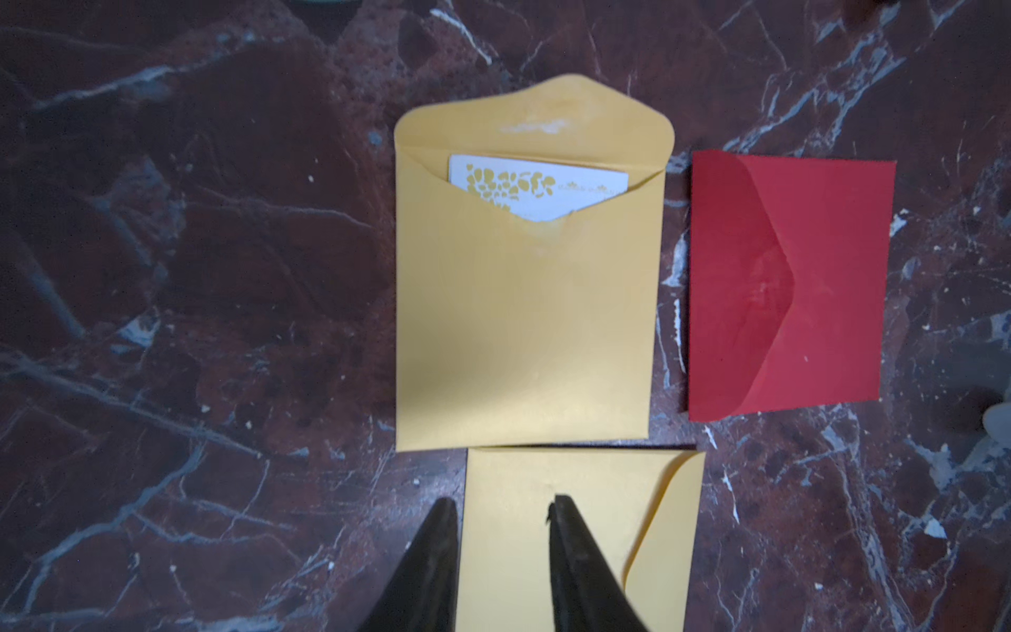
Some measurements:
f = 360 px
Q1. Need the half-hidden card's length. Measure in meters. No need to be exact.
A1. In the real world, the longest dimension of the half-hidden card is about 0.06 m.

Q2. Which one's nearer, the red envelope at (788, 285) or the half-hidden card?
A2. Of the red envelope at (788, 285) and the half-hidden card, the shallower in depth is the half-hidden card.

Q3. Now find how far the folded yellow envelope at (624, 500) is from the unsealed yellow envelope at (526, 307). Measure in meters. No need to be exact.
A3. distance from the unsealed yellow envelope at (526, 307) to the folded yellow envelope at (624, 500) is roughly 0.09 m

